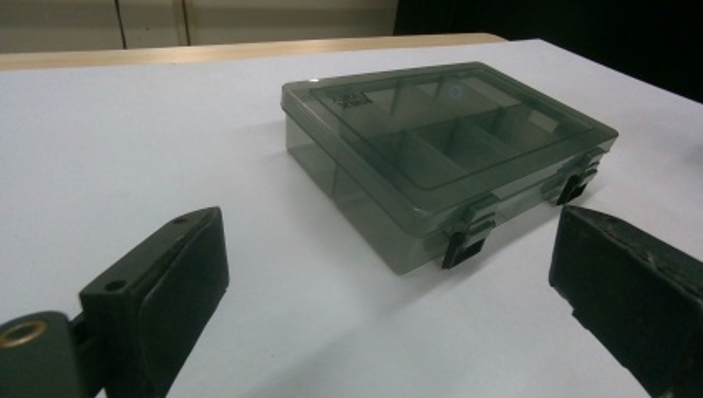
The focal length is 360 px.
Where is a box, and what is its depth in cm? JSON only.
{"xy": [433, 128], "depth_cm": 23.2}
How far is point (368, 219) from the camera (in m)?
0.193
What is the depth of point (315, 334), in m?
0.154
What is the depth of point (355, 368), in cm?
14.6
